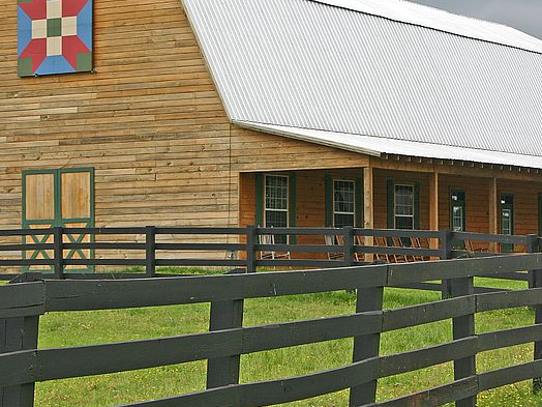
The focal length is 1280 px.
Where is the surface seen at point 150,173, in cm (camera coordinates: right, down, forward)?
(-274, -68, 2896)

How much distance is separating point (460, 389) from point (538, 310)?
1.89 meters

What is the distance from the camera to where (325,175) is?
102ft

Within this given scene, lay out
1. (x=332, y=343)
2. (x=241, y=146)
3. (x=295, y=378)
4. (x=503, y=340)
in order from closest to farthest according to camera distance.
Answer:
(x=295, y=378) < (x=503, y=340) < (x=332, y=343) < (x=241, y=146)

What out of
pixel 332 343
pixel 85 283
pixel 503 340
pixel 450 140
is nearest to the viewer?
pixel 85 283

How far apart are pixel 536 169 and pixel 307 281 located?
82.7ft

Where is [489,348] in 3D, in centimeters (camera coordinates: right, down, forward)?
(173, 114, 1015)

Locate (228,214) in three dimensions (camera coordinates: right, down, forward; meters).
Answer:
(-0.94, 0.25, 27.96)

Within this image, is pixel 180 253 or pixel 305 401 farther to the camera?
pixel 180 253

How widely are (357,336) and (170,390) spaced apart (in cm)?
354

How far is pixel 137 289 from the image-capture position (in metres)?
6.67

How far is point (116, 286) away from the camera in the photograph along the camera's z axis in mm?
6545

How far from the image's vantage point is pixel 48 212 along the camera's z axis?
30139mm

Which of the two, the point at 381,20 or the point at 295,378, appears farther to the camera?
the point at 381,20

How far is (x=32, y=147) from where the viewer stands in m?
30.4

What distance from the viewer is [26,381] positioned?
5.86 m

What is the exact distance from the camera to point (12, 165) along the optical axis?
30.5 m

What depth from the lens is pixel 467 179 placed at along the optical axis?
3668cm

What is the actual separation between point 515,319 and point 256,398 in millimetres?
11507

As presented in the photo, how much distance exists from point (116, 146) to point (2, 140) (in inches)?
127

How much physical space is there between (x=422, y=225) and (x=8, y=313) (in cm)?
2942

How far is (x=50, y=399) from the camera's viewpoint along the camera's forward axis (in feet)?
38.3

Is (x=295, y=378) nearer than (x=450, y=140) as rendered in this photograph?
Yes
